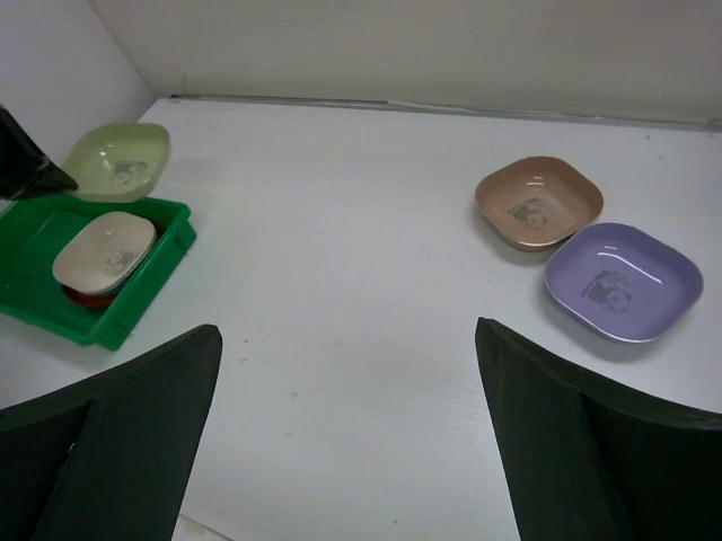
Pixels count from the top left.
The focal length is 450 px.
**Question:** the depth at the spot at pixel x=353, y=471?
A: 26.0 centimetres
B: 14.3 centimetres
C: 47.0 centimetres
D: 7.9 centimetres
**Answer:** C

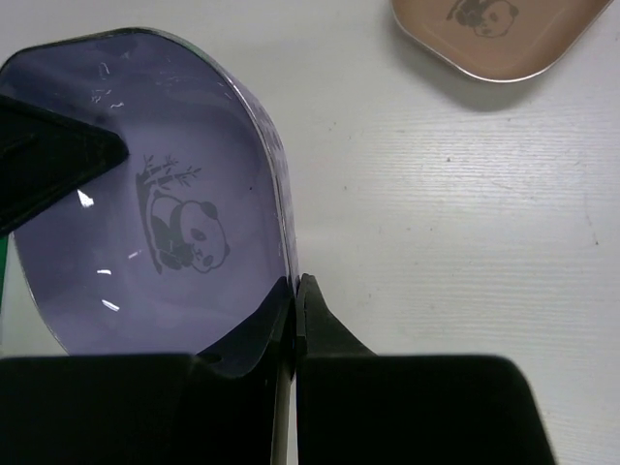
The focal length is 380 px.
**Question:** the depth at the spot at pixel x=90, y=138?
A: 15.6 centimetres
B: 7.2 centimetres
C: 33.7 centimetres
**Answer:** A

